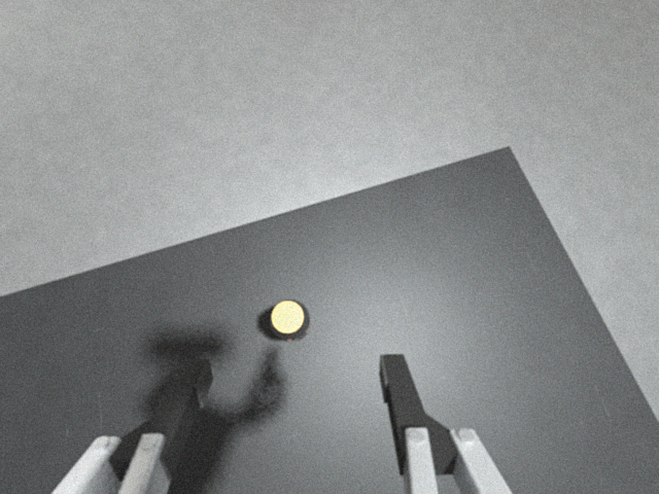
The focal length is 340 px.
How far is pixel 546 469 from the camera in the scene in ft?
1.361

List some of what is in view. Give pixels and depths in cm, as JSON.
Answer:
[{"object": "bottle", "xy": [290, 320], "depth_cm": 33.2}]

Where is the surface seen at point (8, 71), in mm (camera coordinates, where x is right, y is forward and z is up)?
(-1229, 1312, 673)

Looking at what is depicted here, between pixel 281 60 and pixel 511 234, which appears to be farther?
pixel 281 60

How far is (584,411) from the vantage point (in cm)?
43.6

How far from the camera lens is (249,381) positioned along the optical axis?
1.398 feet

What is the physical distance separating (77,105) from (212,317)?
51.68 inches

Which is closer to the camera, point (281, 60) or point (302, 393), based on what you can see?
point (302, 393)

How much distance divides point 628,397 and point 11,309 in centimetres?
80.0

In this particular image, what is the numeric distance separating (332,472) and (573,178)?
54.79 inches

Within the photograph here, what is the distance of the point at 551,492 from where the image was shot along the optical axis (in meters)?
0.408

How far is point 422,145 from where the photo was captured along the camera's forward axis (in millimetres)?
1310

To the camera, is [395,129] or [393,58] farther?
[393,58]

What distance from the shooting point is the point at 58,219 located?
3.805ft

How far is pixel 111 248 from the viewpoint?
1141 millimetres

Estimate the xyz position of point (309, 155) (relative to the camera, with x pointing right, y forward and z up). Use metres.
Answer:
(-0.075, 1.274, 0.339)

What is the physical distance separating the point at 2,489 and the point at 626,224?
173.6 cm

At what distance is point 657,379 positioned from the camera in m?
1.109
